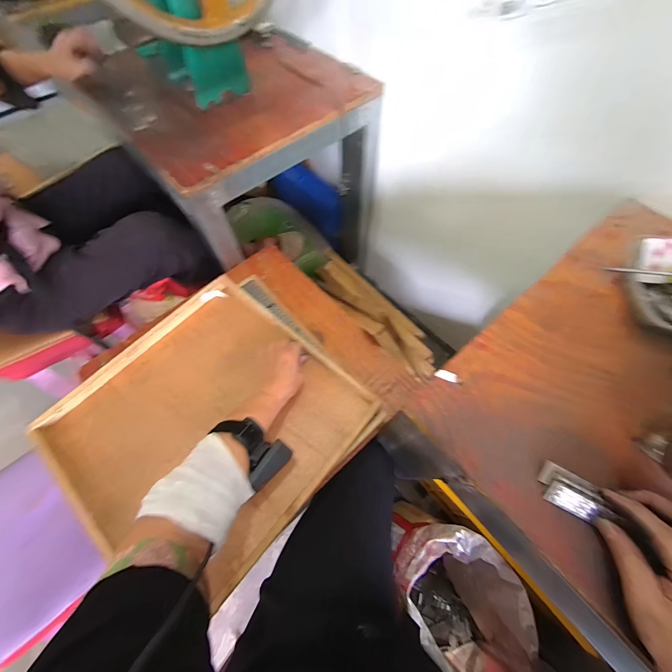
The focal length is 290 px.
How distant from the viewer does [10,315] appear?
0.623 metres

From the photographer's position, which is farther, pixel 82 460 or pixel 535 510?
pixel 82 460

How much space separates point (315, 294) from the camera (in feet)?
2.172

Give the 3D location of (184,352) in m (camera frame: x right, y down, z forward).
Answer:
(-0.279, 0.031, 0.531)

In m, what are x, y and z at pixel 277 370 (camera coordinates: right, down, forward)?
(-0.088, 0.052, 0.441)

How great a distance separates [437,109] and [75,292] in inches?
35.43

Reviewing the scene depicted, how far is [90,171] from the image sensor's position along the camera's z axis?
2.422 feet

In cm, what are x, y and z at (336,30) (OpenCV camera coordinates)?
(0.1, -70.4, 66.7)

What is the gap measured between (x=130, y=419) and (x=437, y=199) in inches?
32.93

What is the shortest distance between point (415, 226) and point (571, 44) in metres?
0.423

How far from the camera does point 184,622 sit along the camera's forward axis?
9.66 inches

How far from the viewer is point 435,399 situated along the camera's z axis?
31.6 cm

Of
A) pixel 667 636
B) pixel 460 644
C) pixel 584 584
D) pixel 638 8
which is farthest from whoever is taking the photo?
pixel 460 644

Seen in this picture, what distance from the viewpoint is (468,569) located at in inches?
25.59

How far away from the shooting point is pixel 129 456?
459 mm

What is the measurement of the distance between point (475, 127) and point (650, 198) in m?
0.348

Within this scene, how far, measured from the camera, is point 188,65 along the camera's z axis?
1.751 feet

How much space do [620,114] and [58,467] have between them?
42.46 inches

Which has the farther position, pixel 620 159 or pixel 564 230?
pixel 564 230

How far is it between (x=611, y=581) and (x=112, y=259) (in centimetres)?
86.3

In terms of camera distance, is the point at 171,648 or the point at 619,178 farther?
the point at 619,178

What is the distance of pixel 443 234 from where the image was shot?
2.596 feet

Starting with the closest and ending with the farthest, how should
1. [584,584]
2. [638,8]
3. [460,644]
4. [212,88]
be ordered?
[584,584], [638,8], [212,88], [460,644]
